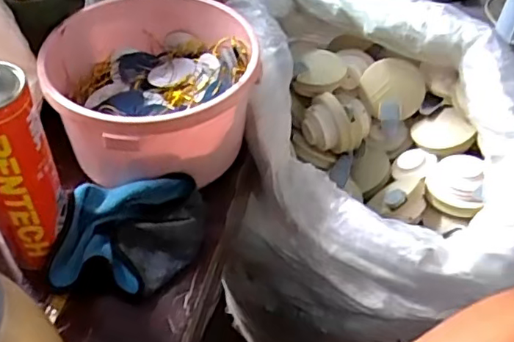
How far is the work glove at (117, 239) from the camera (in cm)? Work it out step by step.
Endpoints: (58, 238), (203, 238)
True span ≈ 14.0 cm
Apparent span = 203 - 58 = 145 px
Focal length ≈ 560 px
Distance from the camera = focal length * true span / apparent span = 560 * 14.0 / 145 = 54.1 cm
